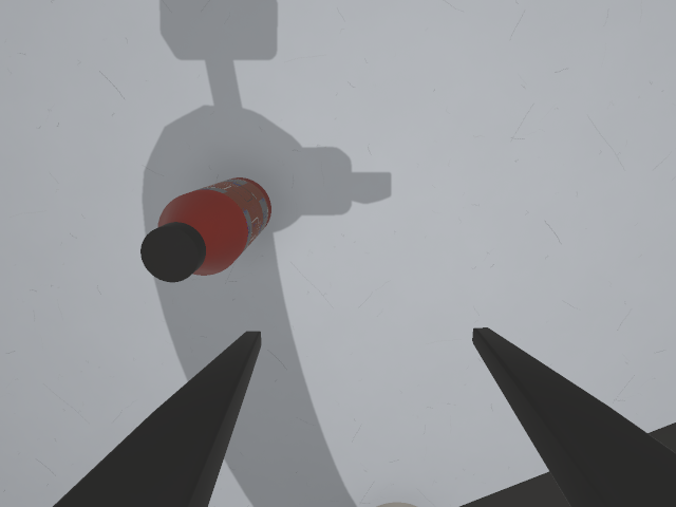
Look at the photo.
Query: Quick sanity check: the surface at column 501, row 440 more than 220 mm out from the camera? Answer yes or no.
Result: yes
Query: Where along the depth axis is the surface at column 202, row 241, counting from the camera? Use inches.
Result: 9.0 in
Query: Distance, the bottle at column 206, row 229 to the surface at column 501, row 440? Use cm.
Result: 37.2 cm
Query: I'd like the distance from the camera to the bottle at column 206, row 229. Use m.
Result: 0.239 m
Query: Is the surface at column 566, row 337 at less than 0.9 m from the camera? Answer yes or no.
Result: yes
